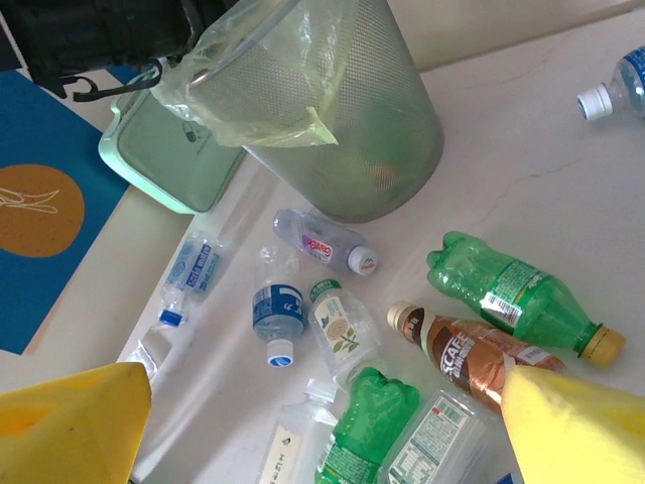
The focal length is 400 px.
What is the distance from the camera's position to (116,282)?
0.786 m

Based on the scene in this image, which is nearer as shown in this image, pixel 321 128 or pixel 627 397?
pixel 627 397

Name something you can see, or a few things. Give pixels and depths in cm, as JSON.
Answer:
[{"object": "bin", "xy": [343, 131], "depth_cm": 40.4}, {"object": "brown bottle", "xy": [469, 353], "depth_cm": 31.1}, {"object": "crumpled green bottle", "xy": [514, 297], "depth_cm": 31.3}]

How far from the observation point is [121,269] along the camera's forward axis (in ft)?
2.598

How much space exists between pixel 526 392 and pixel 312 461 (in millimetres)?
320

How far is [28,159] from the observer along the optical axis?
67.2 cm

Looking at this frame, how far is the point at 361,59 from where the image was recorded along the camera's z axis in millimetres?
373

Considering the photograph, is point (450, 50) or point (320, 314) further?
point (450, 50)

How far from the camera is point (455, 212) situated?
1.507 ft

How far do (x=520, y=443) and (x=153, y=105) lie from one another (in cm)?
75.4

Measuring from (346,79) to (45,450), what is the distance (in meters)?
0.367

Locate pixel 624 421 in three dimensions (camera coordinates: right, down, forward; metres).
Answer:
(0.055, 0.032, 0.071)

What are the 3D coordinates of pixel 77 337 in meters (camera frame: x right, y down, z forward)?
(-0.455, 0.178, 0.734)

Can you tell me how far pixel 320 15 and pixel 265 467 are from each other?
1.309 feet

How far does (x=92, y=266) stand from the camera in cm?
75.2

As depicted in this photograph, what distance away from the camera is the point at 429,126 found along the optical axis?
48.5 cm

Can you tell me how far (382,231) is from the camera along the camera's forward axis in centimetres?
51.0
